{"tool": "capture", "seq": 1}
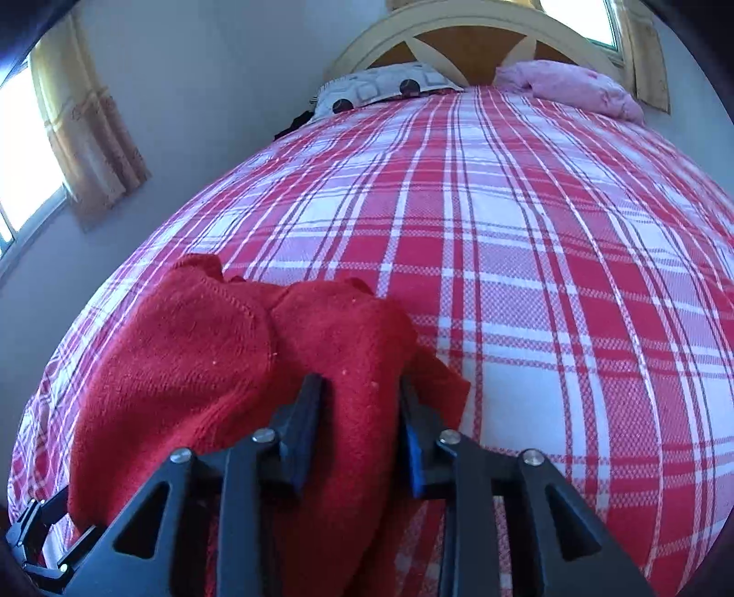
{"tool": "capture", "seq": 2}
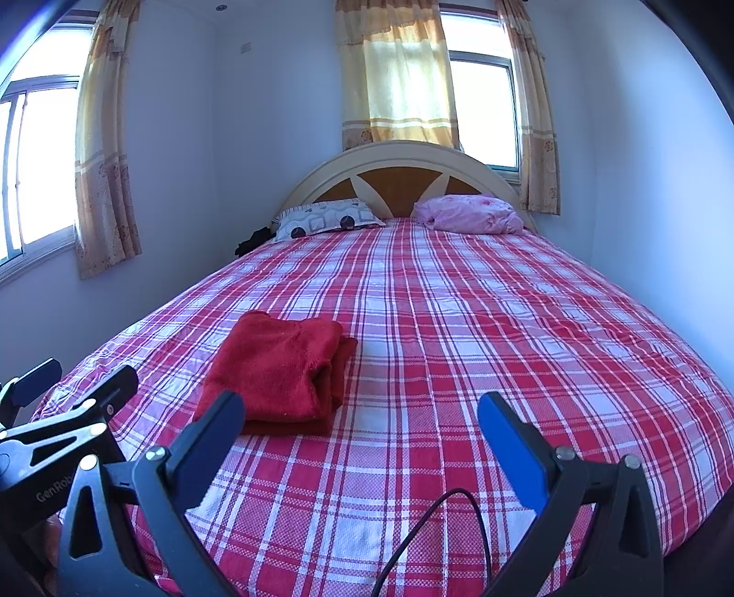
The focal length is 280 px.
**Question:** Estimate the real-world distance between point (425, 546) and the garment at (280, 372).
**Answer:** 27.3 centimeters

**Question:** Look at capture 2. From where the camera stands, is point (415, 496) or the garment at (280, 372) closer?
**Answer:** Point (415, 496)

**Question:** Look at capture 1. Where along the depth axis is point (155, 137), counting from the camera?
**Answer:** 91.1 centimeters

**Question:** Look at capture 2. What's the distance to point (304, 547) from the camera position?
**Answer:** 18.5 centimeters

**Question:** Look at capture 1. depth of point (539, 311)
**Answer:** 13.7 centimeters

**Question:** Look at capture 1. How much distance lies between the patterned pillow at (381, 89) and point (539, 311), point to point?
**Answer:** 109.0 centimeters

